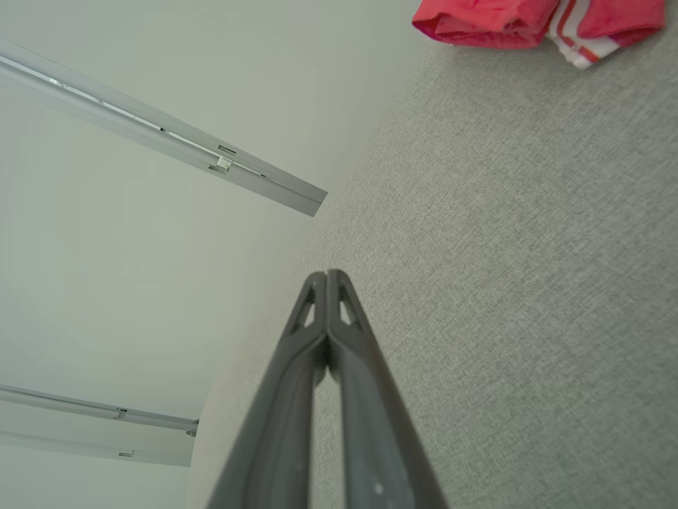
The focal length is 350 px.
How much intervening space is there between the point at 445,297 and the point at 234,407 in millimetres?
366

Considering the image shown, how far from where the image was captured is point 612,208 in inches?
5.68

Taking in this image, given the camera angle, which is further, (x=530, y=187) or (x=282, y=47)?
(x=282, y=47)

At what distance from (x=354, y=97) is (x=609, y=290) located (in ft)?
2.04

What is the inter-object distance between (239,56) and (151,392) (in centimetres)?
108.3

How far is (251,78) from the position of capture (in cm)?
62.1

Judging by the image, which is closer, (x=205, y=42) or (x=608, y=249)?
(x=608, y=249)

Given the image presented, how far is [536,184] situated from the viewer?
0.18 metres

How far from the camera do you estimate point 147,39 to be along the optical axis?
0.56 m

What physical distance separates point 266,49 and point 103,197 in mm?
461

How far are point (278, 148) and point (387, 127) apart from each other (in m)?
0.41

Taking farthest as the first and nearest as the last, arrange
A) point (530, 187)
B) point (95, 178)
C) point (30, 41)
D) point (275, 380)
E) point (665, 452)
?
point (95, 178) → point (30, 41) → point (530, 187) → point (665, 452) → point (275, 380)

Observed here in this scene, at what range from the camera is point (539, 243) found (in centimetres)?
16.5

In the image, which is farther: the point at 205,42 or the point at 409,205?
the point at 205,42

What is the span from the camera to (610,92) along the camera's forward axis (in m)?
0.16

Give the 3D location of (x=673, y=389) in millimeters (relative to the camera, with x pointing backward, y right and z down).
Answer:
(-113, 107, 43)

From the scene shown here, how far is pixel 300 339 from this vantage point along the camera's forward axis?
0.08m

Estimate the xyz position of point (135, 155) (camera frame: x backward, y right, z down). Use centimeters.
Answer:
(-66.7, -40.9, -20.0)

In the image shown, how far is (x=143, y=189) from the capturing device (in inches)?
28.09

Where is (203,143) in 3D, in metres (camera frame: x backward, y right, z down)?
(-0.677, -0.270, -0.223)

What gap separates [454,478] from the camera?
16.4 cm

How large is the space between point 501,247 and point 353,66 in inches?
22.41

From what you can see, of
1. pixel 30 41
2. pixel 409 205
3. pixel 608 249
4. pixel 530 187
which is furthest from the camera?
pixel 30 41
